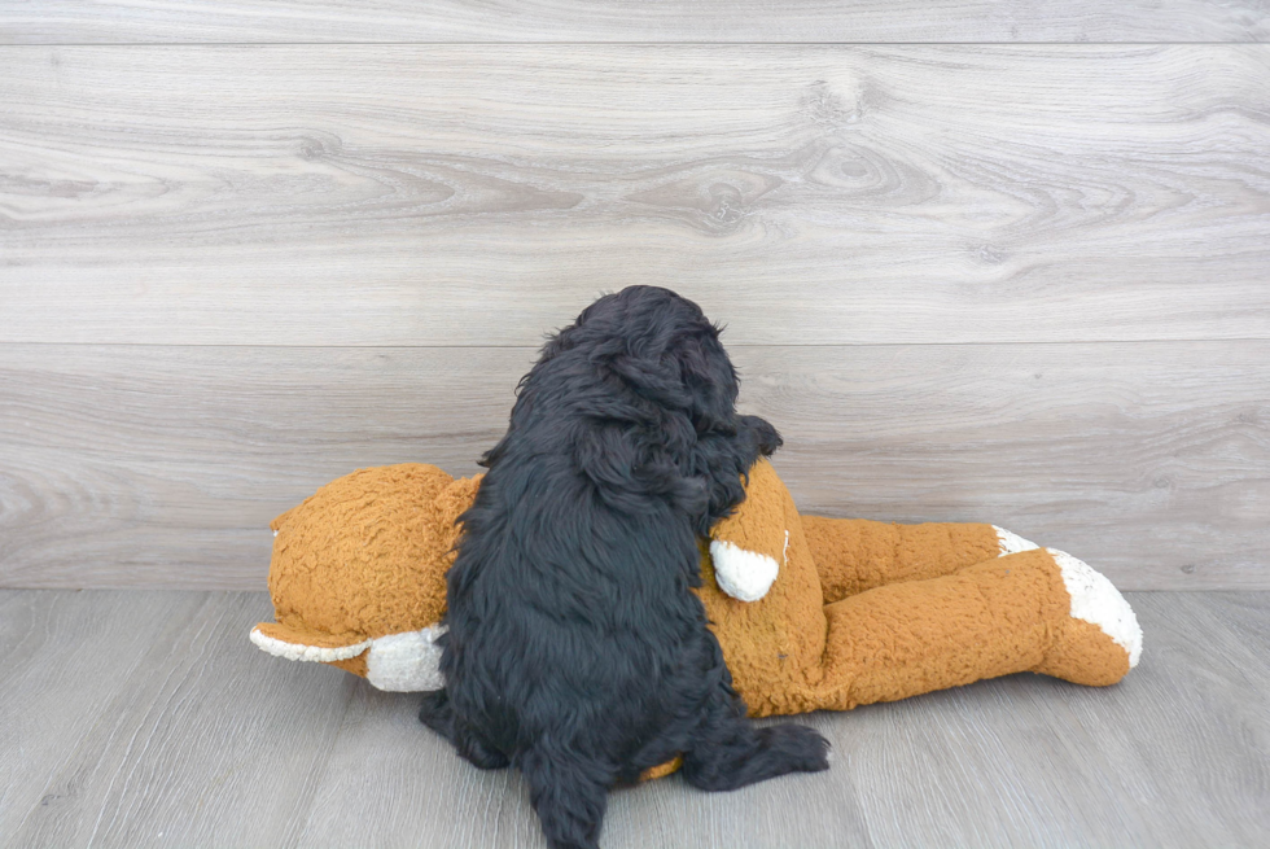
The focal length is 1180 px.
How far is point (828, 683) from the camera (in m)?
0.82
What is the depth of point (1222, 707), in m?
0.84
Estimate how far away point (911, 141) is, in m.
0.92
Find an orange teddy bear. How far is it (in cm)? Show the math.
Position in the image: (750, 596)
Endpoints: (271, 570), (1139, 629)
Span in the image = sqrt((1139 - 271)^2 + (629 - 570)^2) = 870 px
Physical span ≈ 60.0 cm
Distance = focal length * physical span / span in the image = 1180 * 60.0 / 870 = 81.4 cm
